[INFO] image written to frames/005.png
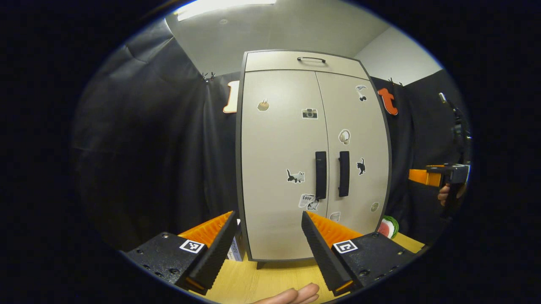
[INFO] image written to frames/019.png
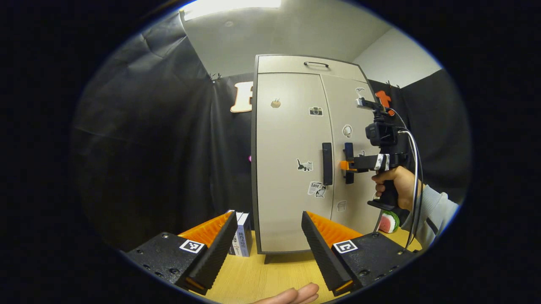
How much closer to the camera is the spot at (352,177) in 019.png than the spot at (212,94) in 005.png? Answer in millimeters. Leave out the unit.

509

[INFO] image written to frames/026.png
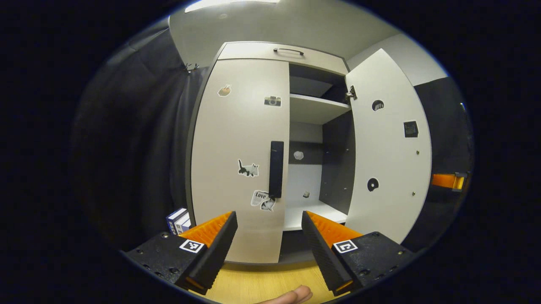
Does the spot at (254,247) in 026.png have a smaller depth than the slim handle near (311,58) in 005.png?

yes

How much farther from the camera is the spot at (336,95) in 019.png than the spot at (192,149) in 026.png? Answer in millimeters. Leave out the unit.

123

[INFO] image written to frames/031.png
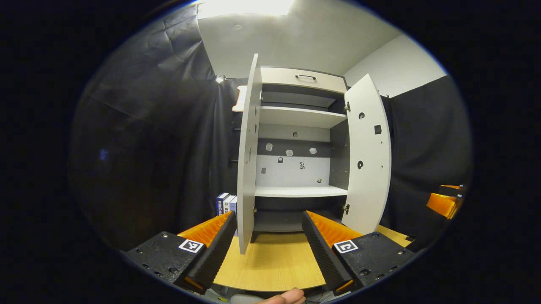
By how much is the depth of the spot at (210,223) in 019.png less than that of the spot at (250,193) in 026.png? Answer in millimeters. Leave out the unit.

215

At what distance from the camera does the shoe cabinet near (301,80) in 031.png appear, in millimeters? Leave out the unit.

608

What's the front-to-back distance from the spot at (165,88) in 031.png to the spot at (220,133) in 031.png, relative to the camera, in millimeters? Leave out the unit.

591

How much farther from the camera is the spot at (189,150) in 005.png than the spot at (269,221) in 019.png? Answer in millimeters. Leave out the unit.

309

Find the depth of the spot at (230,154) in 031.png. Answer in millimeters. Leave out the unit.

1028

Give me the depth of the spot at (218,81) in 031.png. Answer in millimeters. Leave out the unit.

1069

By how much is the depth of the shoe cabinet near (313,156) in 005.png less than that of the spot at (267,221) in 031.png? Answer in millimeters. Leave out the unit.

307

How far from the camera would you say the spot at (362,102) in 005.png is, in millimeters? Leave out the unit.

373

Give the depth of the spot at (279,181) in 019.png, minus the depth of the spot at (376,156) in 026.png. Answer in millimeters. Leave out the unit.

127

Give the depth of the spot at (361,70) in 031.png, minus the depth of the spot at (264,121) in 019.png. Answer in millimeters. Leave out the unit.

1171

